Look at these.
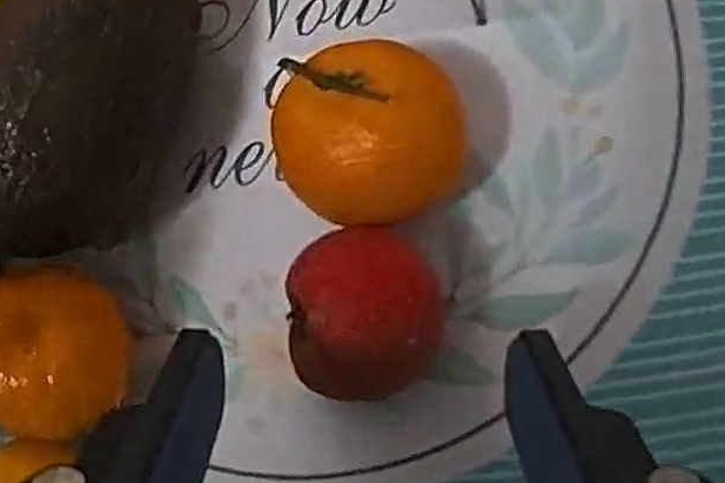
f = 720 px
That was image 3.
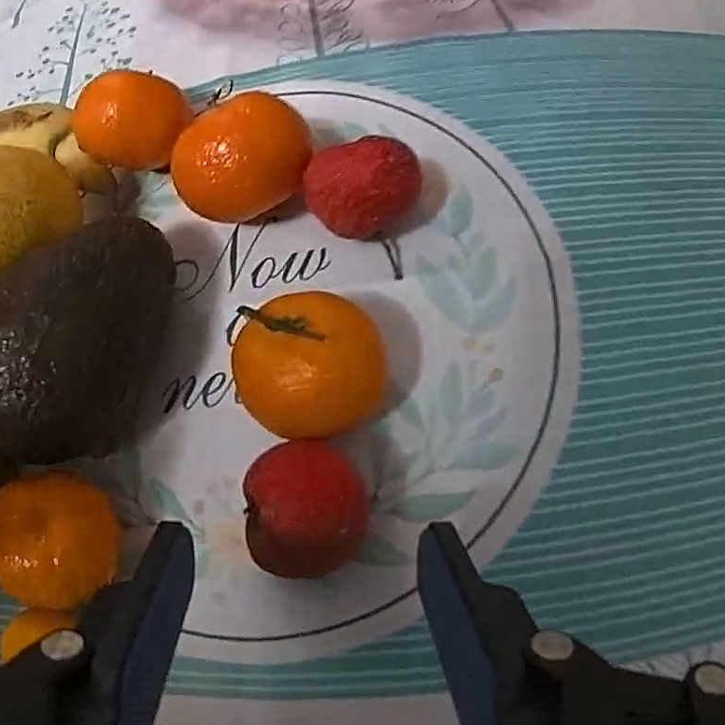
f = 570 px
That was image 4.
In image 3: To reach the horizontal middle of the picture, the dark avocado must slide right.
